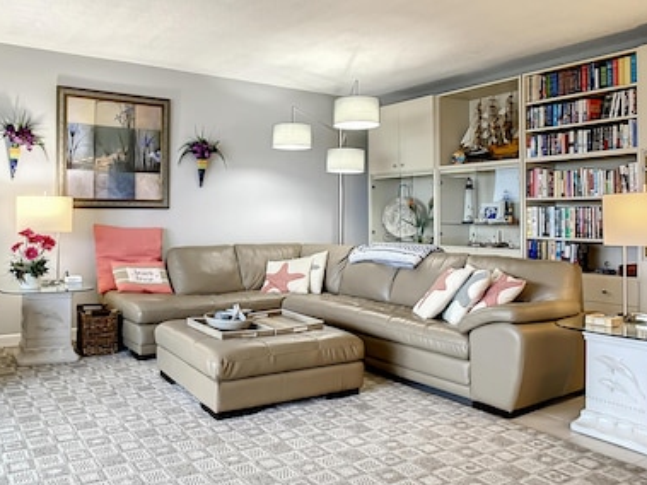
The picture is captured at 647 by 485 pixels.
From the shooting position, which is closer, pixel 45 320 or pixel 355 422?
pixel 355 422

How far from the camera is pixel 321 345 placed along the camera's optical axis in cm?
334

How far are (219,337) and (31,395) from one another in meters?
1.24

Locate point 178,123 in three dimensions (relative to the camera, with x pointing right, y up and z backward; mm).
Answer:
(-1444, 1177, -5360)

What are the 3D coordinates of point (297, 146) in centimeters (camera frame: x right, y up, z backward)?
(-25, 89, -513)

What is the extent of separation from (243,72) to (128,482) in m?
4.18

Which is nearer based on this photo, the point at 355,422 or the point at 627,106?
the point at 355,422

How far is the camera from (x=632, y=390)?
2.94 metres

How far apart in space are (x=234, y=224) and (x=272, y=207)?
0.52 metres

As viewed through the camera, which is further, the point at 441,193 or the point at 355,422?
the point at 441,193

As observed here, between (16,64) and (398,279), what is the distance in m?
3.68

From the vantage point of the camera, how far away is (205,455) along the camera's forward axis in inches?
100

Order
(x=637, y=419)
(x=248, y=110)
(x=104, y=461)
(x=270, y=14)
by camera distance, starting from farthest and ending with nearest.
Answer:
(x=248, y=110)
(x=270, y=14)
(x=637, y=419)
(x=104, y=461)

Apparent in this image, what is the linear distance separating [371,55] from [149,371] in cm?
323

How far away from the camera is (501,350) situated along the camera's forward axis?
3229 millimetres

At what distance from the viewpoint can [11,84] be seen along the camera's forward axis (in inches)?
173

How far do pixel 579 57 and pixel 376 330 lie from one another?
3052 millimetres

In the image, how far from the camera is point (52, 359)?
399cm

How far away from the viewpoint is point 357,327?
13.5ft

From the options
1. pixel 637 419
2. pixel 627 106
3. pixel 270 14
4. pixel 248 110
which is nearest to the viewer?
pixel 637 419

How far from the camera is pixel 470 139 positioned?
19.6ft

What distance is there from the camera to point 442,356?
11.6 feet

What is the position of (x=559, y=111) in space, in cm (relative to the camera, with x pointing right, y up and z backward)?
(195, 111, -499)
